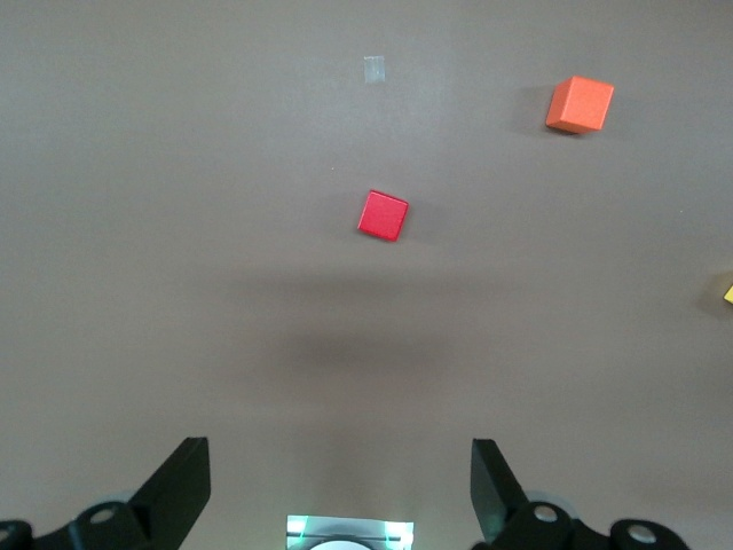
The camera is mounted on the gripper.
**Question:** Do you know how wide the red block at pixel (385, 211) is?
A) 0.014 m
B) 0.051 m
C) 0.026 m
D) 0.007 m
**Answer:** B)

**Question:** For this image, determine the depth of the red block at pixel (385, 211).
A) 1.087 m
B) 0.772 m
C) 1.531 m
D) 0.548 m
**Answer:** D)

